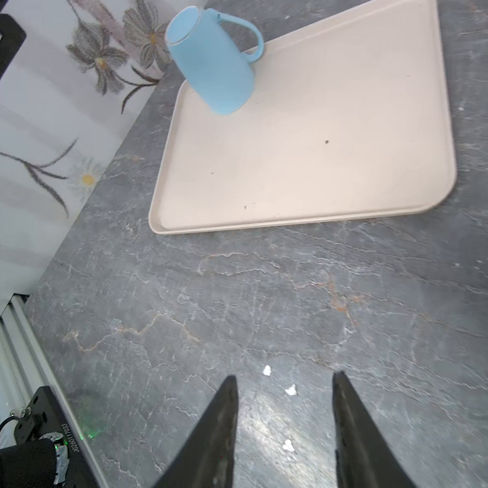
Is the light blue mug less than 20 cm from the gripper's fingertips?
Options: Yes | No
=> No
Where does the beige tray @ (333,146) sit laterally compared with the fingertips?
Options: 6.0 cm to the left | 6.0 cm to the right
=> 6.0 cm to the right
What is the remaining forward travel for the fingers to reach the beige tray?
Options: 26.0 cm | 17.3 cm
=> 26.0 cm
